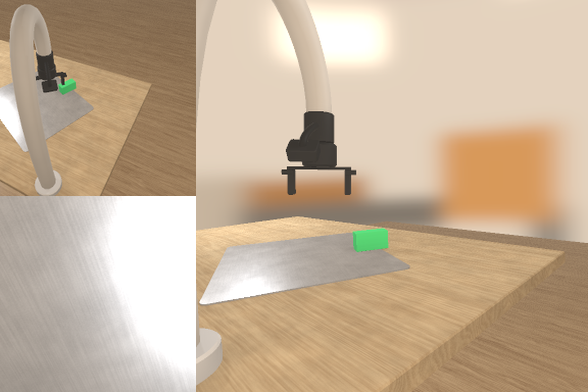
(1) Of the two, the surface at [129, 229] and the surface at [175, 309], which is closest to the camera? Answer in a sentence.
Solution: Between the surface at [129, 229] and the surface at [175, 309], the one more in the foreground is the surface at [129, 229].
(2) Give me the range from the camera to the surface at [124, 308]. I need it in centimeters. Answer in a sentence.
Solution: From the lens, the surface at [124, 308] is about 31.9 cm away.
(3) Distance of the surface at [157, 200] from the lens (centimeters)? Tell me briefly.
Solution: The depth of the surface at [157, 200] is 27.0 cm.
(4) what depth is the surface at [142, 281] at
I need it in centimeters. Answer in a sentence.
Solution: The camera's distance to the surface at [142, 281] comes out to 30.7 cm.
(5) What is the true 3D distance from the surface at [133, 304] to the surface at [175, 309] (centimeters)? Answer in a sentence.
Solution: The surface at [133, 304] and the surface at [175, 309] are 2.7 cm apart.
